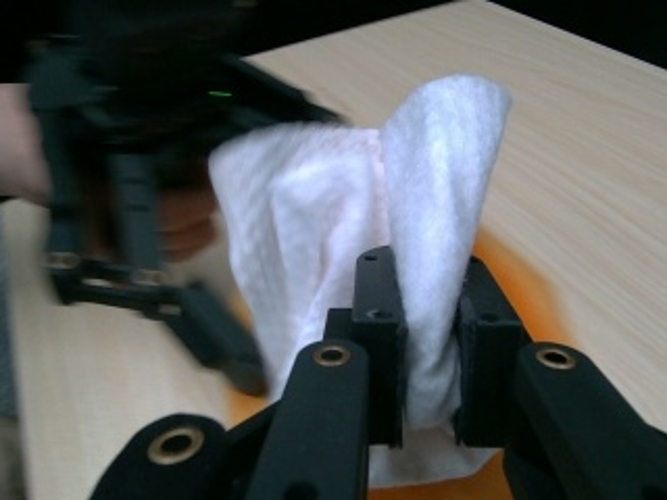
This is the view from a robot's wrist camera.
Query: how far away is the spot at pixel (601, 209) from the camera in this shot
(Unit: cm) A rough figure will do.
Result: 30 cm
Query: Depth to the spot at pixel (278, 342), please. (Unit: cm) A rough figure will do.
Result: 11 cm
Query: distance camera the spot at pixel (597, 317)
(Unit: cm) A rough figure will do.
Result: 24 cm
Query: camera to the spot at pixel (330, 434) distance pls
(Unit: cm) A rough figure will do.
Result: 5 cm
Query: How much distance lies between the spot at pixel (440, 161) and the spot at pixel (601, 146), point to point, in cm? A rough figure will do.
Result: 34 cm
Query: Who's farther from the camera here, the spot at pixel (440, 161) or the spot at pixel (601, 146)?
Result: the spot at pixel (601, 146)
Query: Camera-to-spot at pixel (615, 188) range, in cm? A rough figure will do.
Result: 31 cm
